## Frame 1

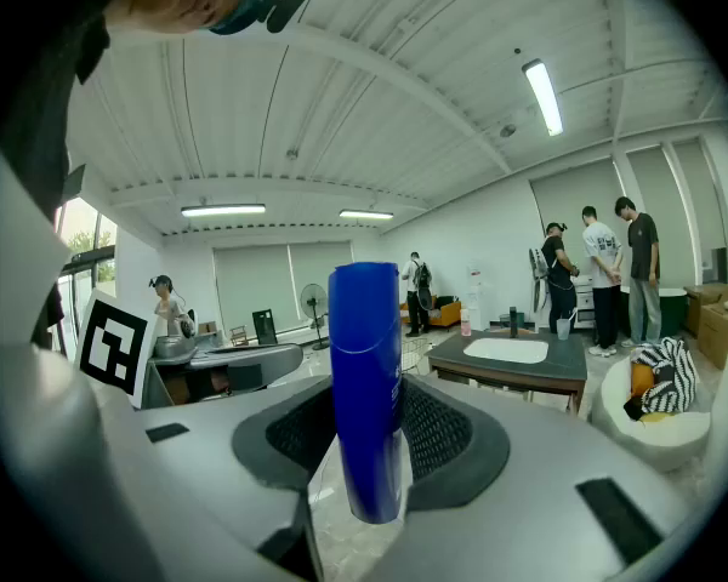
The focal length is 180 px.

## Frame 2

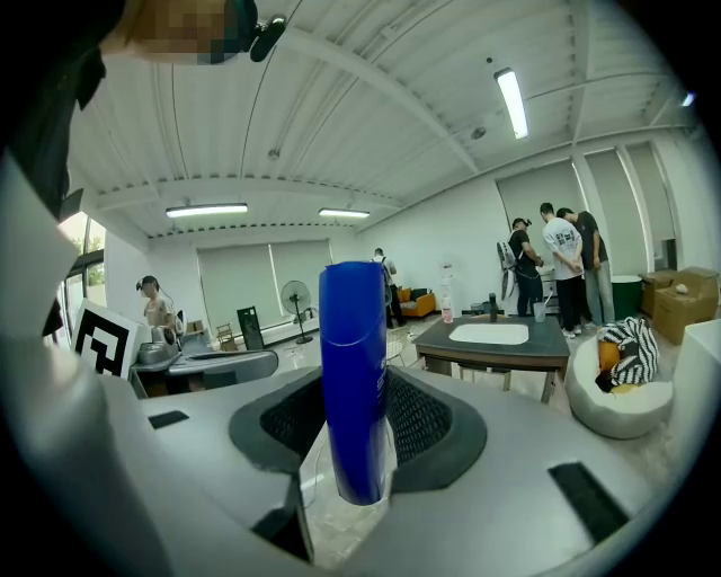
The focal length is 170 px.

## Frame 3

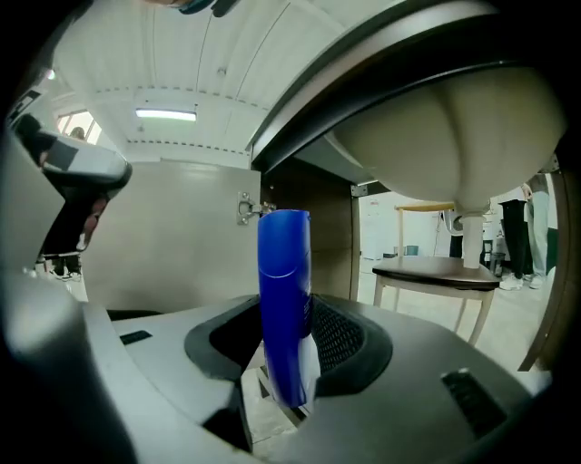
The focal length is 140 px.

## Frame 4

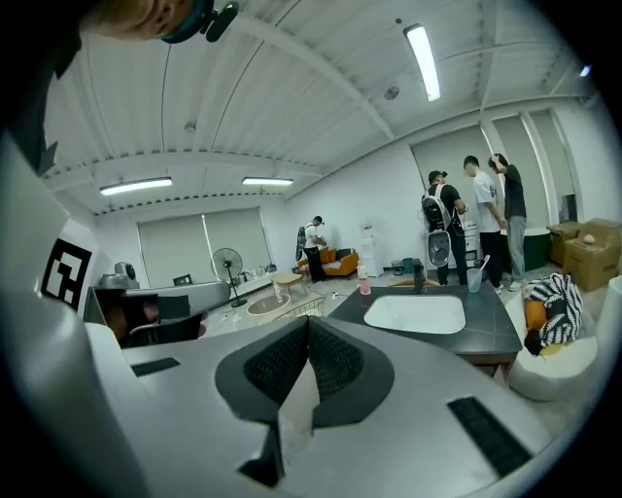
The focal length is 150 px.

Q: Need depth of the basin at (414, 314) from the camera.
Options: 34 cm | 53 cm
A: 53 cm
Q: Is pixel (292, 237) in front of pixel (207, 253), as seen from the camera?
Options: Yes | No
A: No
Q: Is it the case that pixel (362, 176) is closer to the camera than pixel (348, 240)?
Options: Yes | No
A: Yes
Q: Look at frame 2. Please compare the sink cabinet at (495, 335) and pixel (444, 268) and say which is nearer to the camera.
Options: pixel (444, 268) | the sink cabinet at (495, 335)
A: the sink cabinet at (495, 335)
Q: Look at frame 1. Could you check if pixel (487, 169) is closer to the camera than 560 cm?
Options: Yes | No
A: Yes
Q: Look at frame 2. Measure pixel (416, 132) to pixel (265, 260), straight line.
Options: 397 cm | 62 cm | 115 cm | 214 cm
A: 397 cm
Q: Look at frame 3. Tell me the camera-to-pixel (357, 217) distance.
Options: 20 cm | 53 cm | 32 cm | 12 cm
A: 53 cm
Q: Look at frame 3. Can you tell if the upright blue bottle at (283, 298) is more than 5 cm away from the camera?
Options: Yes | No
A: Yes
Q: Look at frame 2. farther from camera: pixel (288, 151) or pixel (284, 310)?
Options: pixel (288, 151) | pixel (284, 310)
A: pixel (284, 310)
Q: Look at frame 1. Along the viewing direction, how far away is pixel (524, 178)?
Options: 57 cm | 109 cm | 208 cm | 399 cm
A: 208 cm
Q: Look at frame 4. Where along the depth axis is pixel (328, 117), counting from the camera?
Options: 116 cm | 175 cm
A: 175 cm
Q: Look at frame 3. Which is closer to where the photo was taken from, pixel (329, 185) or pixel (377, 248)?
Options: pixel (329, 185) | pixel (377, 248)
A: pixel (329, 185)
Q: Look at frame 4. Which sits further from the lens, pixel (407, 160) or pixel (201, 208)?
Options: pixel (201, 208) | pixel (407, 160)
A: pixel (201, 208)
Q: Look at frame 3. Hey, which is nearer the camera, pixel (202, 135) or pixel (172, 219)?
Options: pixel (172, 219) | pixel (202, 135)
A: pixel (172, 219)
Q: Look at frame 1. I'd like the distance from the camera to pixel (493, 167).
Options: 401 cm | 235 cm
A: 235 cm
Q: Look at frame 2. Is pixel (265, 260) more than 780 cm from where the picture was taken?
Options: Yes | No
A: No
